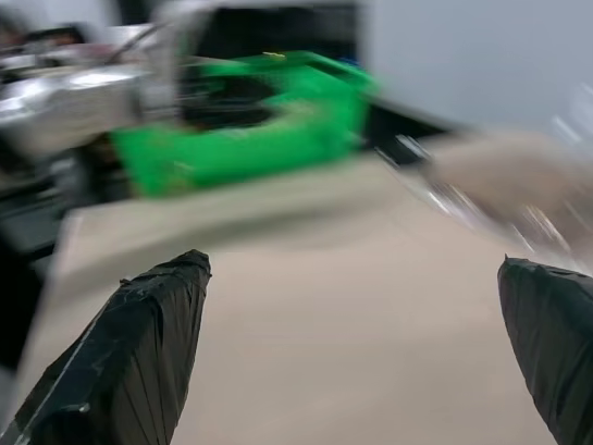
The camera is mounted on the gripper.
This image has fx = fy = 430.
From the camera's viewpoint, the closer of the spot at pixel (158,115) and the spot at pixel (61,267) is the spot at pixel (158,115).
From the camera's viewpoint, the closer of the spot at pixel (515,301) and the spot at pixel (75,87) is the spot at pixel (515,301).
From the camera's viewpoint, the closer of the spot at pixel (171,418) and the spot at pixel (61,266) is the spot at pixel (171,418).
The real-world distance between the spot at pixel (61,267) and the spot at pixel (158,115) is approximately 22 cm.
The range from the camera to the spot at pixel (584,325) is 7 cm.
